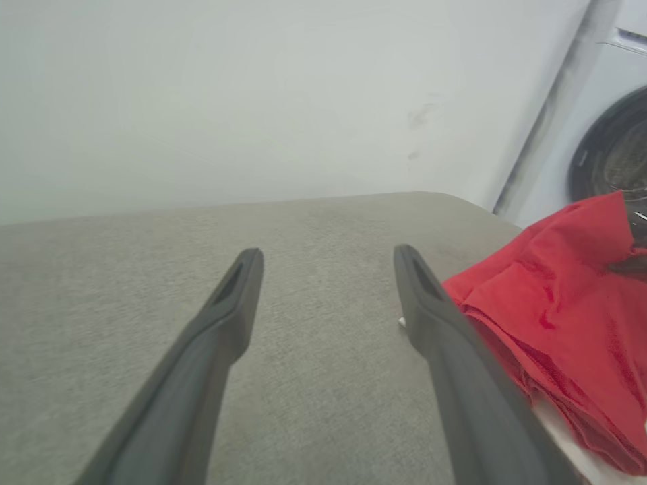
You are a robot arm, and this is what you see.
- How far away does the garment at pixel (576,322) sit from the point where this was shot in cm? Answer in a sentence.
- In this image, the depth of the garment at pixel (576,322) is roughly 24.4 cm.
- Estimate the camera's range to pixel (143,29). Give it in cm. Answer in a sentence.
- In camera coordinates, pixel (143,29) has a depth of 43.4 cm.
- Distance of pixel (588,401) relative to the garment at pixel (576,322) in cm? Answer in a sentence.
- The distance of the garment at pixel (576,322) from pixel (588,401) is about 6.0 cm.
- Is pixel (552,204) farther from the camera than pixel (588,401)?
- Yes
